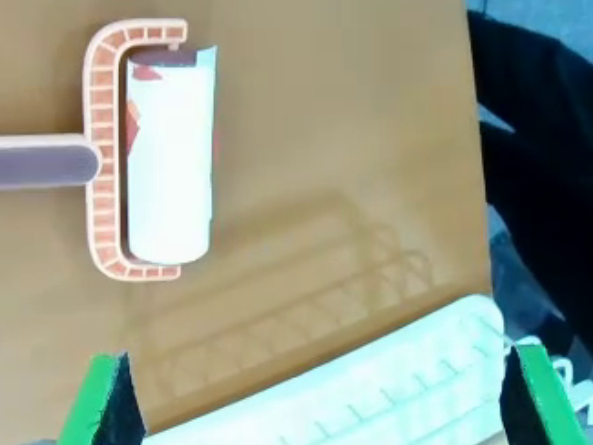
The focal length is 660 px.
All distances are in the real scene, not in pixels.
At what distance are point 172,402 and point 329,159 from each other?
18.7 cm

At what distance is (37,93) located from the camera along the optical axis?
1.021 ft

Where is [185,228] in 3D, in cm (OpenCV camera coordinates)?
(-5.5, 0.3, 32.5)

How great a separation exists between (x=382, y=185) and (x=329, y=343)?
0.383 ft

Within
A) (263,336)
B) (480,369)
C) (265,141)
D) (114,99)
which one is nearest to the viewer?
(114,99)

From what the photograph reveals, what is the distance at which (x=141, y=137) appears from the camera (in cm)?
30.0

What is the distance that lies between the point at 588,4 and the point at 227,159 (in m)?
1.439

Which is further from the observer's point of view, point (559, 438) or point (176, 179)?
point (176, 179)

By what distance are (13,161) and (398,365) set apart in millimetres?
285

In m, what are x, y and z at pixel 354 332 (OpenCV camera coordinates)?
(0.040, 0.077, 0.455)

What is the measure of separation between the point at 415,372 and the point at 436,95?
19.0 cm

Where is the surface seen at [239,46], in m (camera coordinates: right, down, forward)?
(-0.030, -0.093, 0.343)

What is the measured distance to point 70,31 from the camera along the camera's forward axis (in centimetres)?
30.6

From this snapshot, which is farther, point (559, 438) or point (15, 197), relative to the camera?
point (15, 197)

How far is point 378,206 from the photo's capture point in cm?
41.9

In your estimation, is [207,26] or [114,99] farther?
[207,26]

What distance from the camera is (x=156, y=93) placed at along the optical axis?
28.8 centimetres

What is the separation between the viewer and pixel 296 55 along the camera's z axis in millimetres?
357

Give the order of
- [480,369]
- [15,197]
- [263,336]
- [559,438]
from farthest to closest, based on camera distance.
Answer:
[480,369], [263,336], [15,197], [559,438]

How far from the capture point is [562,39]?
4.870 feet

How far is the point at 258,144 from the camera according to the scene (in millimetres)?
370

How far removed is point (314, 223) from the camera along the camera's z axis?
15.94 inches

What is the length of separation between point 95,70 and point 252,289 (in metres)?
0.172
